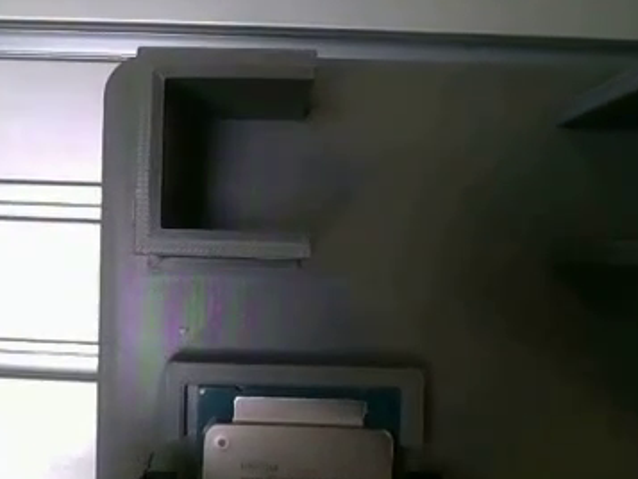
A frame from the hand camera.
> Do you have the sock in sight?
nope
